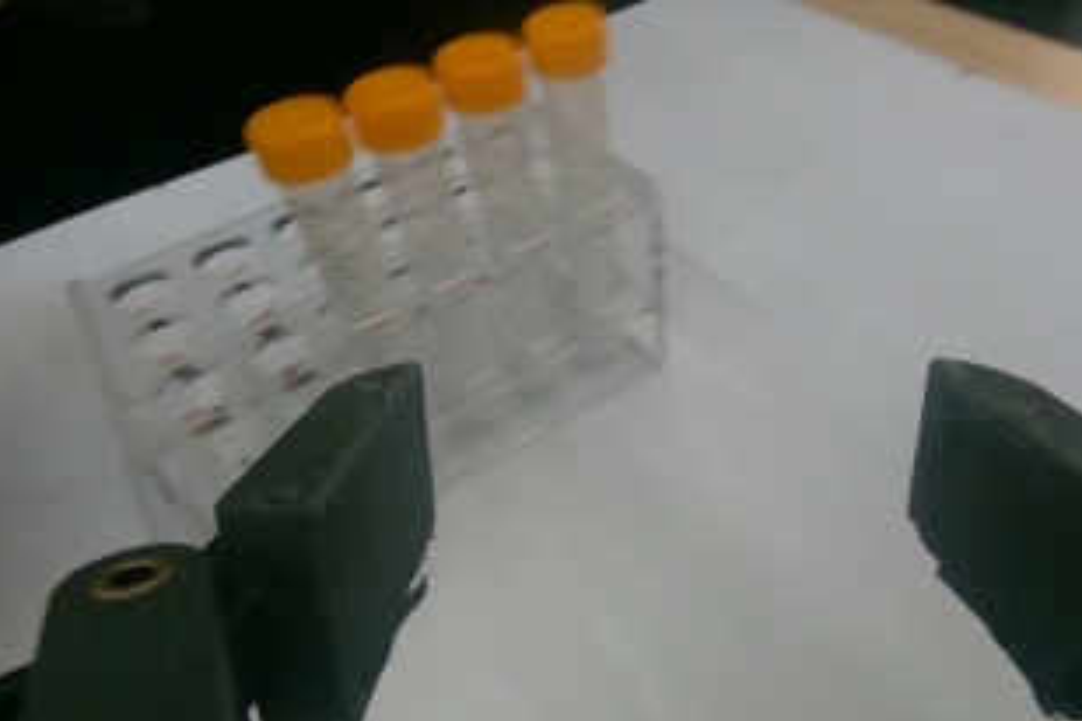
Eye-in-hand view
[request] From this photo, how wide is the orange cap at (295,141)?
[reply] 1.8 centimeters.
